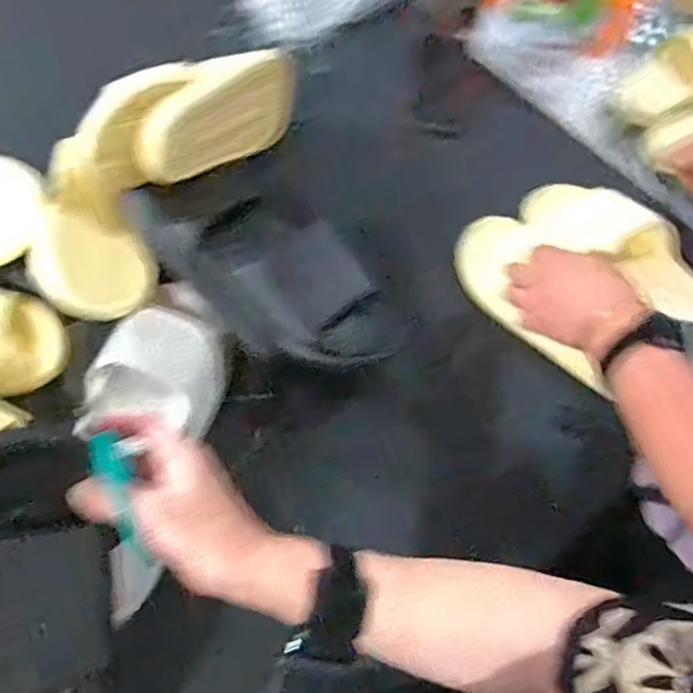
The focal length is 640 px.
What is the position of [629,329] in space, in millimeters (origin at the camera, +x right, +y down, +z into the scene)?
(225, -11, 542)

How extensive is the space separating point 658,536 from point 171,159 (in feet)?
1.848

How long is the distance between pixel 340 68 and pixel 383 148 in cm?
11.5

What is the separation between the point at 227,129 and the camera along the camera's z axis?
26.75 inches

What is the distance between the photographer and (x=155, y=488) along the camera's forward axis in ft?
1.184

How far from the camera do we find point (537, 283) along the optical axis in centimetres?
61.7

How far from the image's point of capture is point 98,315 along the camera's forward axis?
1.913 ft

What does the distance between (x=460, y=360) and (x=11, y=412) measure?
0.449 meters

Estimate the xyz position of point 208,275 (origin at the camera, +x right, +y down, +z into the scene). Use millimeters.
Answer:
(-140, -69, 641)

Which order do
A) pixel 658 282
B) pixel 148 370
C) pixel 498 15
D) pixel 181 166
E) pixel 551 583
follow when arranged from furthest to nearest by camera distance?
pixel 498 15 → pixel 658 282 → pixel 181 166 → pixel 148 370 → pixel 551 583

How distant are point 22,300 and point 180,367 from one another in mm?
187

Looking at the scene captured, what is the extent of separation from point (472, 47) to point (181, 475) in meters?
0.802

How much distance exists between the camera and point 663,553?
560mm

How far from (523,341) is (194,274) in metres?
0.348

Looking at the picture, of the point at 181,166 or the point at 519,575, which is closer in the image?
the point at 519,575

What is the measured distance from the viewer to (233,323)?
61.8cm

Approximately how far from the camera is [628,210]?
73.6 cm

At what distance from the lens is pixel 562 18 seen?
2.918 feet

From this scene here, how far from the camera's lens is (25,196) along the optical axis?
607 millimetres

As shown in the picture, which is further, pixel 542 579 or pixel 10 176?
pixel 10 176

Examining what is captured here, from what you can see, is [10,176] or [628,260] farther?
[628,260]

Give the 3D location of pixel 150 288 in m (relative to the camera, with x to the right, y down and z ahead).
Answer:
(-0.194, -0.056, 0.627)

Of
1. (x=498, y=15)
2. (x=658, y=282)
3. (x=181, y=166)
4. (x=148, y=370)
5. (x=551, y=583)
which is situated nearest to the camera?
(x=551, y=583)
